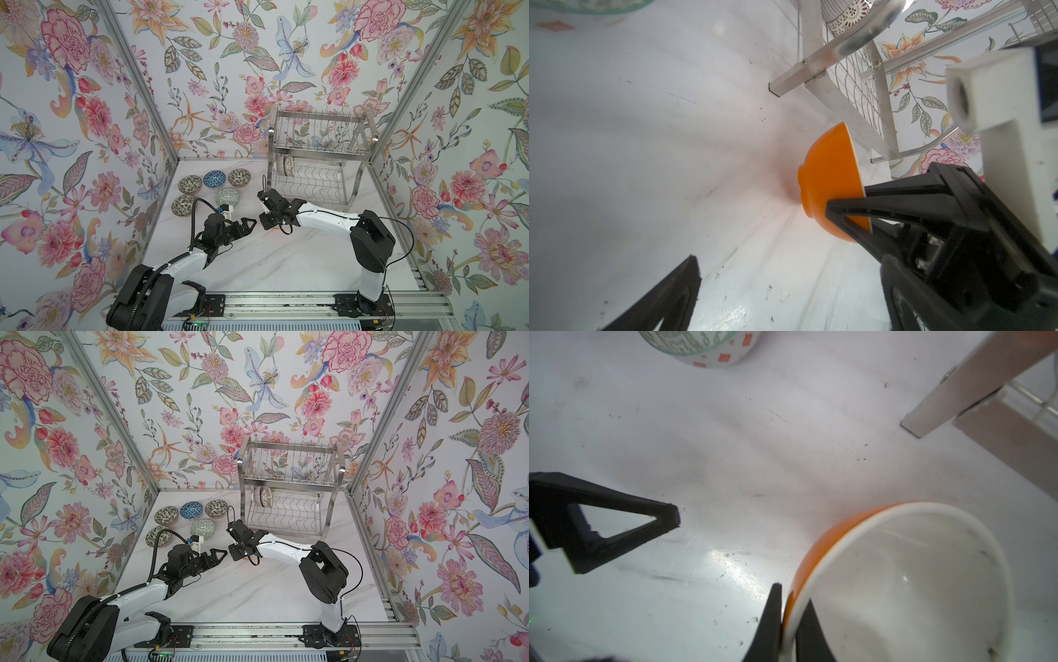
left/right + up/down from the gripper axis to the orange bowl at pixel (829, 177)
Answer in a sentence. For a straight-on approach to the orange bowl at pixel (829, 177), shift the end effector 1.3 inches to the right and 0.3 inches up.
How far must the end effector move forward until its tips are level with the orange bowl at pixel (829, 177)? Answer in a sentence. Along the tool axis, the orange bowl at pixel (829, 177) sits beyond the tool tip by 2.7 inches.
